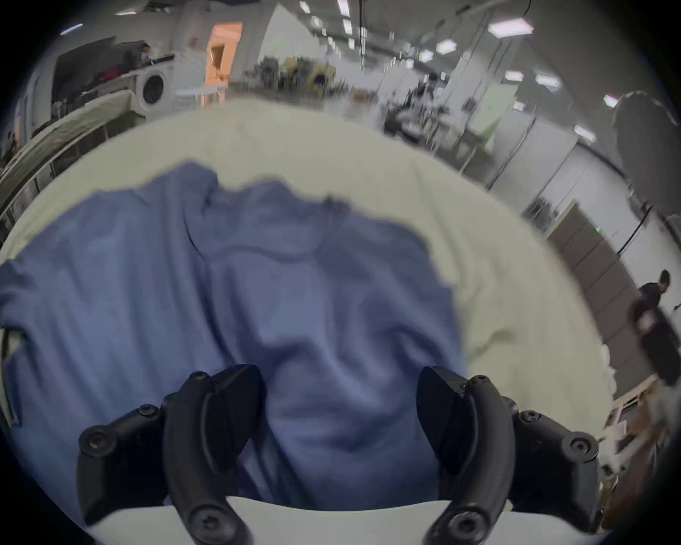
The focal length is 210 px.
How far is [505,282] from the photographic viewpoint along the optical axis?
264 mm

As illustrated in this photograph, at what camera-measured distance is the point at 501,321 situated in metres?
0.20

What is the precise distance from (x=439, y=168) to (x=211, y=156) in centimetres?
71.0

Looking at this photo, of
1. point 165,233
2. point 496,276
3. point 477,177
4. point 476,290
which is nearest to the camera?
point 165,233

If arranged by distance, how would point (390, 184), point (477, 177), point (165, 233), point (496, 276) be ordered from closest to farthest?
point (165, 233) → point (496, 276) → point (390, 184) → point (477, 177)

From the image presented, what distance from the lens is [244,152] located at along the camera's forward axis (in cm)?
26.8

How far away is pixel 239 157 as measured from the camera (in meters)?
0.25

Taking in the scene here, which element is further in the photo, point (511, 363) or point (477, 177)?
point (477, 177)

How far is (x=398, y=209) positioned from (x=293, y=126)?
38.2 cm

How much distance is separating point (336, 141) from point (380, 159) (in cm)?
11.1

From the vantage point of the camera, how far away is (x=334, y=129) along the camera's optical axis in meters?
0.53

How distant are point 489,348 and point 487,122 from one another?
425.8 cm

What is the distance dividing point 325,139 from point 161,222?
40.1cm

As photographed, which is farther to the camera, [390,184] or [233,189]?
[390,184]

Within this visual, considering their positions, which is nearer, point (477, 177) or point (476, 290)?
point (476, 290)

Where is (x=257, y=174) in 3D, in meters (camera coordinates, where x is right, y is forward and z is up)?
(-0.104, 0.232, 0.124)

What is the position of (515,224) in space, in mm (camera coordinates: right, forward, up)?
(712, 644, 197)

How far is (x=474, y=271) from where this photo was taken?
24.2 centimetres

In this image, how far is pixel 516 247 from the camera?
0.43 meters

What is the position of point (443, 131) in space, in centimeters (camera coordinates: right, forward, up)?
(191.2, 304.3, 265.1)

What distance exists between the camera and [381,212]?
25.5cm

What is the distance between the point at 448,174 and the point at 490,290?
23.89 inches

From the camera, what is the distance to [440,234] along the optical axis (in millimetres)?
273
